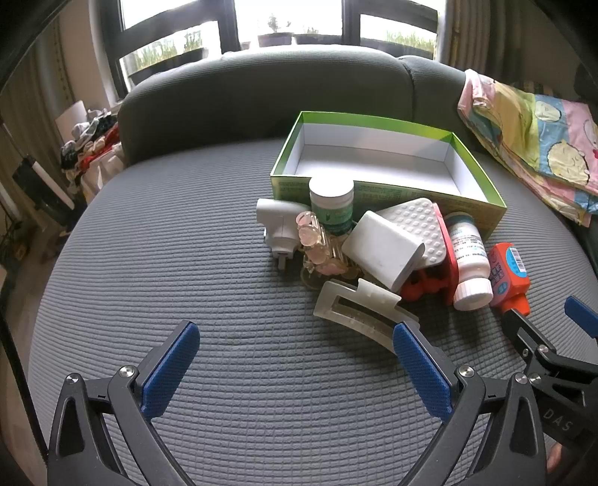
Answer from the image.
Question: Guess how far point (252, 115) is from the lens. In millimetres, please.
Answer: ~450 millimeters.

Question: Point (421, 112) and point (206, 201): distance? In millimetres, please.
Answer: ~533 millimeters.

Question: Compared with point (424, 248), is point (421, 112) closer to the camera? Reply YES or NO.
Answer: NO.

Question: Point (483, 292) — depth? In millimetres, please.
Answer: ~155 millimeters.

